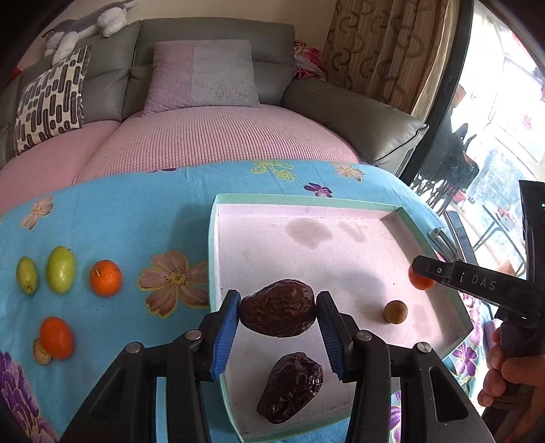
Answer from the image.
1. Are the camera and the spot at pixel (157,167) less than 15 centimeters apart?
no
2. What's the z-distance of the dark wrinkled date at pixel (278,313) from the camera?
10.7 centimeters
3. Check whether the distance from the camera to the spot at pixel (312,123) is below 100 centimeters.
yes
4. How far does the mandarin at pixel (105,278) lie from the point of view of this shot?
13.7 centimeters
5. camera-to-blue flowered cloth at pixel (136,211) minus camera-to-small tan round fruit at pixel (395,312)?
4.6 centimeters
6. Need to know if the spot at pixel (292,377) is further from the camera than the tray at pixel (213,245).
no
